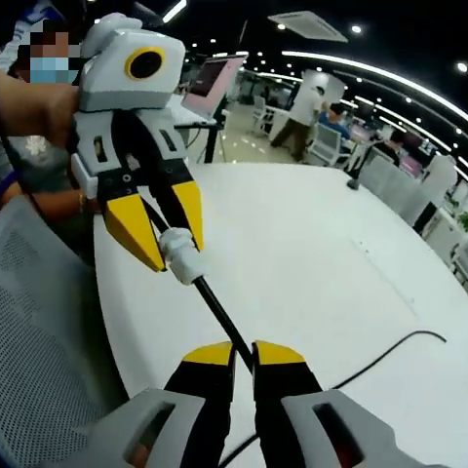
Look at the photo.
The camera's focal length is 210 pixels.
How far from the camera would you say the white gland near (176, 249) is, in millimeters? Roughly 114 mm from the viewpoint.
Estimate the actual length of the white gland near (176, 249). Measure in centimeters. My estimate is 3.4 cm.
